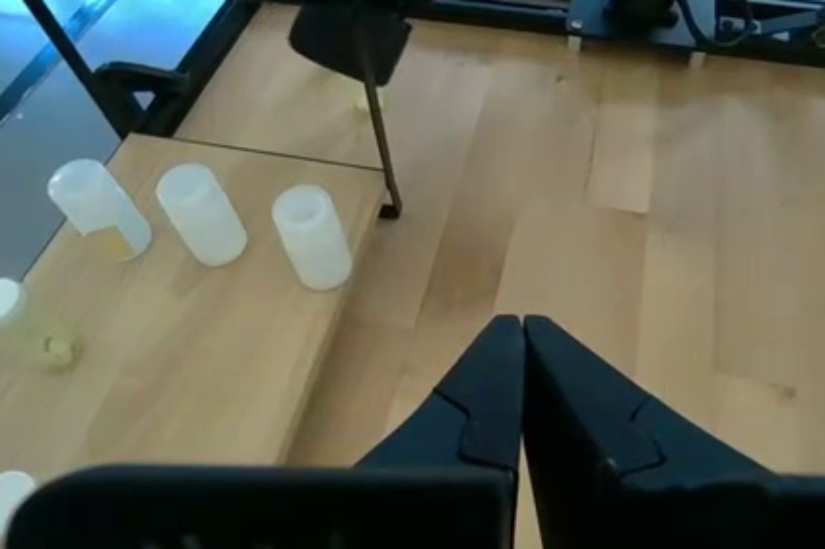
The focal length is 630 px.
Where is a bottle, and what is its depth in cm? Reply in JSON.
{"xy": [94, 202], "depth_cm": 34.8}
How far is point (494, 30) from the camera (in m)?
0.579
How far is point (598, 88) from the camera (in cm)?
53.1
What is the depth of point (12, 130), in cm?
174.9
